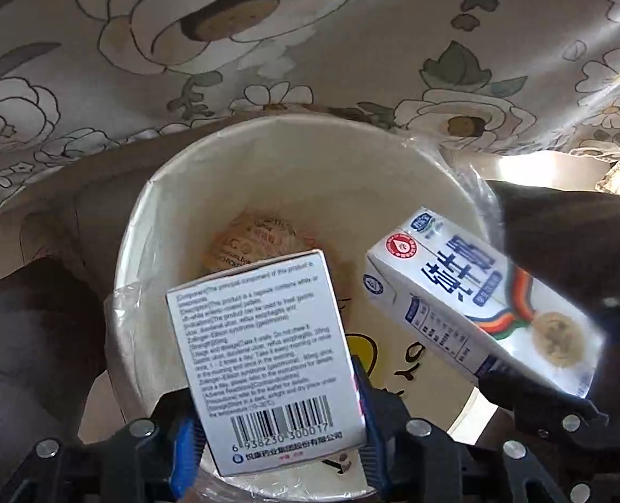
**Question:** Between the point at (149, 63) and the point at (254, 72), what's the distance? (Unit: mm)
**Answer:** approx. 47 mm

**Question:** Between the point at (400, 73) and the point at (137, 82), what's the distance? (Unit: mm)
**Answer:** approx. 110 mm

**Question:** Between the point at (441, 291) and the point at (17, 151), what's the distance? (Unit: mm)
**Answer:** approx. 201 mm

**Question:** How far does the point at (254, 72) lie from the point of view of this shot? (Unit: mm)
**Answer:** approx. 122 mm

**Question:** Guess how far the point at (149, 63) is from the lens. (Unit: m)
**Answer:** approx. 0.088 m

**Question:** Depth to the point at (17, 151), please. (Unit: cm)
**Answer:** approx. 10.2 cm

